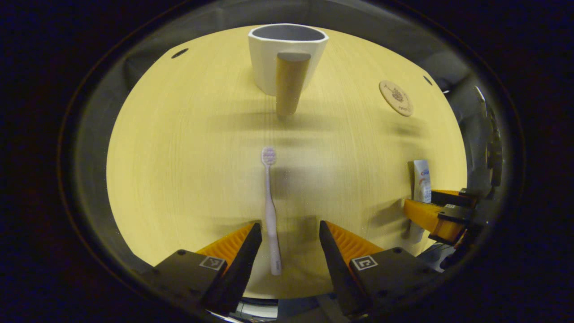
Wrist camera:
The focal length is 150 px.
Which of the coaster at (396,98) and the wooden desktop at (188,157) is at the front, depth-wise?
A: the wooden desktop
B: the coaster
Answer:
A: the wooden desktop
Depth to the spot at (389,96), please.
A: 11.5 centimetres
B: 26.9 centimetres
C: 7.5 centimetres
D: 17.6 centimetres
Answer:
D: 17.6 centimetres
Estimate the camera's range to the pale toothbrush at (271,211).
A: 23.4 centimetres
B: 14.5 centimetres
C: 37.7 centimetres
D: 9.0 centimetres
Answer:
B: 14.5 centimetres
